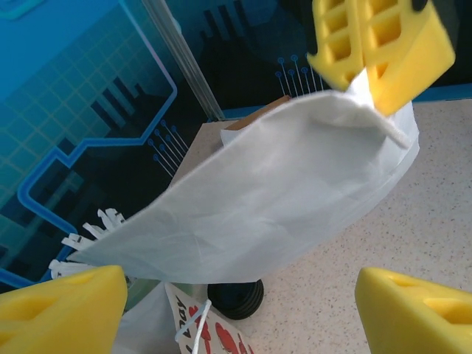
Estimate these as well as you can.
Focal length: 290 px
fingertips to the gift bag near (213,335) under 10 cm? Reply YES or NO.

NO

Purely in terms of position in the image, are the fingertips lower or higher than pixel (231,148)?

In the image, the fingertips appear lower than pixel (231,148).

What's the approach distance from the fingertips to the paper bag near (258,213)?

About 48 mm along the axis.

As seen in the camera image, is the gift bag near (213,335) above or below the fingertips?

The gift bag near (213,335) appears below the fingertips in the camera image.

